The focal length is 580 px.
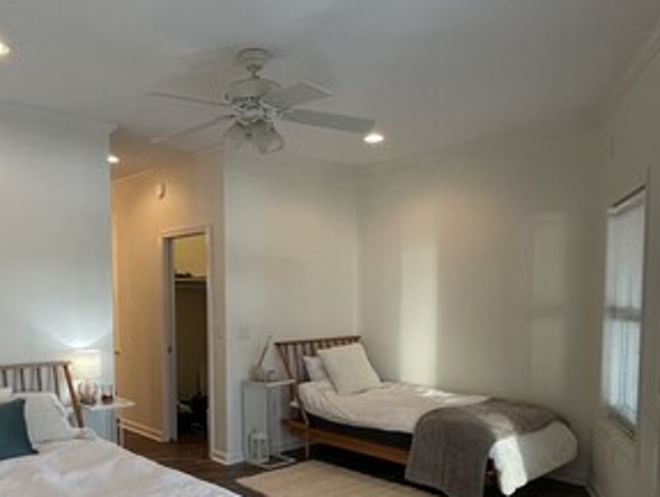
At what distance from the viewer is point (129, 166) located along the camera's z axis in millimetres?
5669

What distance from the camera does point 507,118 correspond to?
4836mm

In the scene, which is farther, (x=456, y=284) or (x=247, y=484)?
(x=456, y=284)

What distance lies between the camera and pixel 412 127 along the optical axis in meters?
4.90

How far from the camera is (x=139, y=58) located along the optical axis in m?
3.22

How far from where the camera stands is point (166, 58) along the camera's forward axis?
128 inches

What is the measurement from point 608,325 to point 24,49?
13.5ft

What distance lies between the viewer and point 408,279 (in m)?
5.88

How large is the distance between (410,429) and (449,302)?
1538 mm

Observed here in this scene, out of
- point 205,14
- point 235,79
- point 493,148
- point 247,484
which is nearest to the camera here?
point 205,14

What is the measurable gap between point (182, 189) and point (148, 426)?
250 centimetres

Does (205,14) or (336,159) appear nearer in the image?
(205,14)

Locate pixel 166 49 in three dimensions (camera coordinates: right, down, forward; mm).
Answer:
(-892, -1017, 3141)

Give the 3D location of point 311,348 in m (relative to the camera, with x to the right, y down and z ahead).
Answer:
(-0.23, 1.03, 5.68)

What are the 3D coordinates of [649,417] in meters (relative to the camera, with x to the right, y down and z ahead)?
(1.61, 0.91, 3.16)

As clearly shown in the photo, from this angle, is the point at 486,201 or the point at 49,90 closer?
the point at 49,90

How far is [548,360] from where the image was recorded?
494 centimetres

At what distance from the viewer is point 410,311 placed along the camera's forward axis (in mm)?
5841

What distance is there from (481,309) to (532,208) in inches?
37.0

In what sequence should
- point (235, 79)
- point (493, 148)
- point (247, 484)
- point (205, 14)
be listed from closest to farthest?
1. point (205, 14)
2. point (235, 79)
3. point (247, 484)
4. point (493, 148)

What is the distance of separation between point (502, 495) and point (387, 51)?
304cm

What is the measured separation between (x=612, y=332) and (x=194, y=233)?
11.4ft

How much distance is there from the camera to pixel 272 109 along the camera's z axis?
331 centimetres
